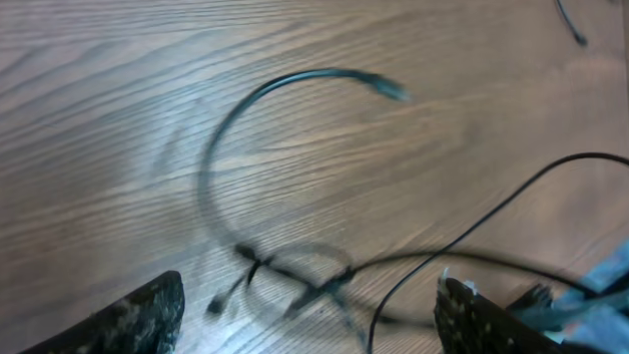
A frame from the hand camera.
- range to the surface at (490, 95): 49.8 centimeters
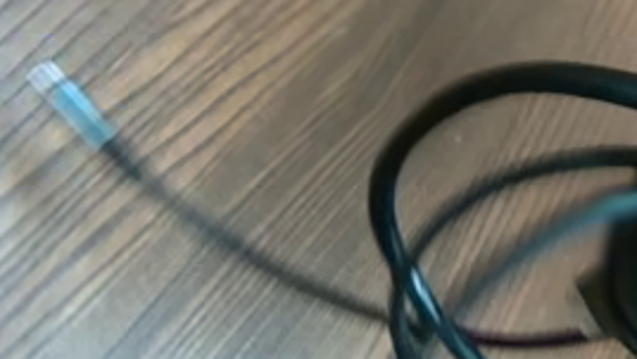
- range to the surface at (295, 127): 34.9 centimeters
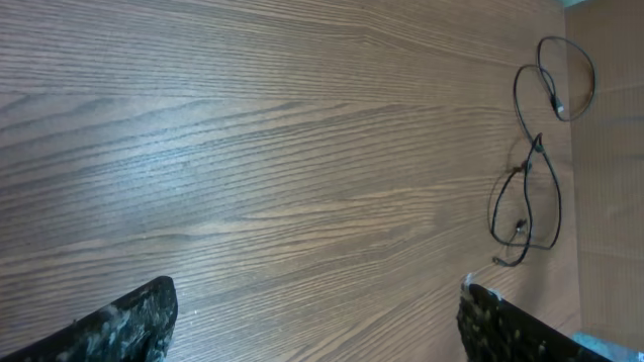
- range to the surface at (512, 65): 64.8 centimeters
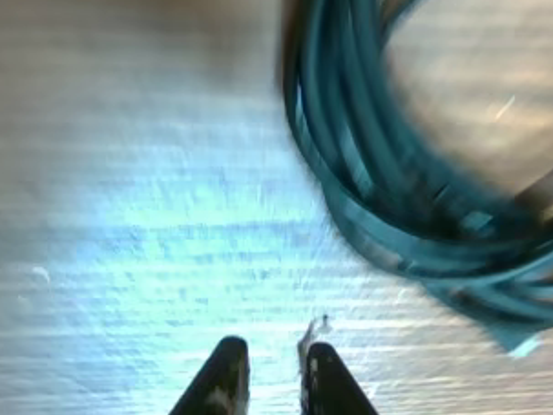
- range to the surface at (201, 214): 13.5 centimeters
